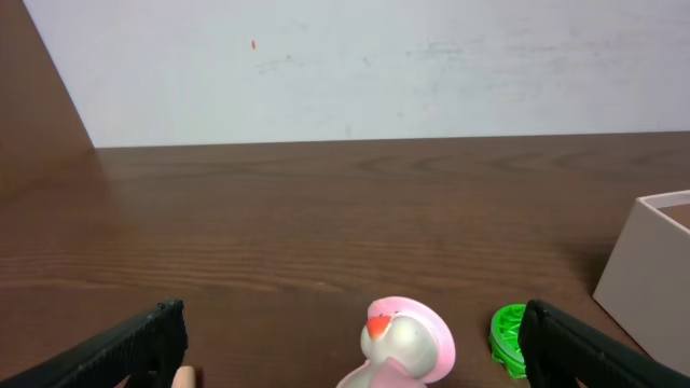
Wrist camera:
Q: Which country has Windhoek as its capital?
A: Namibia
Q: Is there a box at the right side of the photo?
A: Yes, there is.
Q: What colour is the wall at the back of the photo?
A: The wall is white.
Q: Does the camera see point <616, 206> from a shorter distance than the duck at <408, 344>? Yes or no?
A: No
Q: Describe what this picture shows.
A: A robot's gripper is over a dark brown wooden surface holding a bird figurine, a round green item and part of a pale box.
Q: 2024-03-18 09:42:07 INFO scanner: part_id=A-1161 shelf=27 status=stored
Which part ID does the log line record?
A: A-1161
